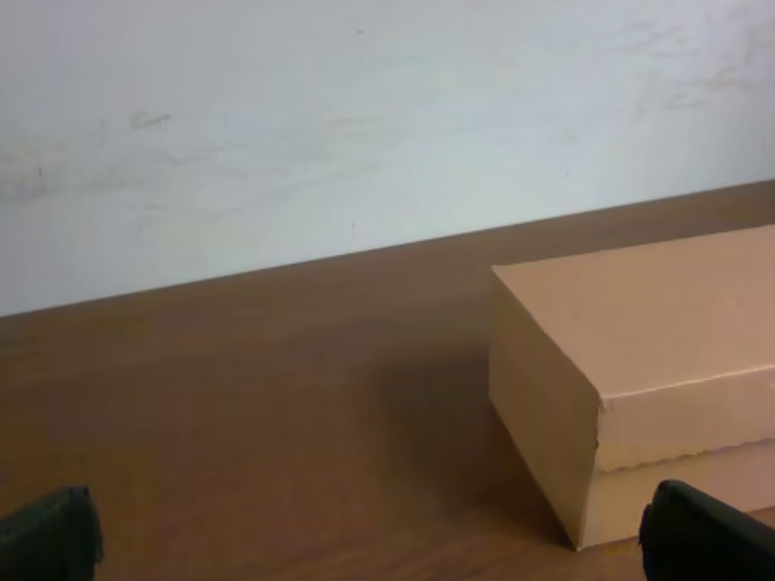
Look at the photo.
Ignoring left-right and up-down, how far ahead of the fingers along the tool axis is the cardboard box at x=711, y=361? 143 millimeters.
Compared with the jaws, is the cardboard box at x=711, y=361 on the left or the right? Right, as far as I can tell.
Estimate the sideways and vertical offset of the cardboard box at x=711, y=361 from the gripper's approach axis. The gripper should go 148 millimeters right and 56 millimeters down.
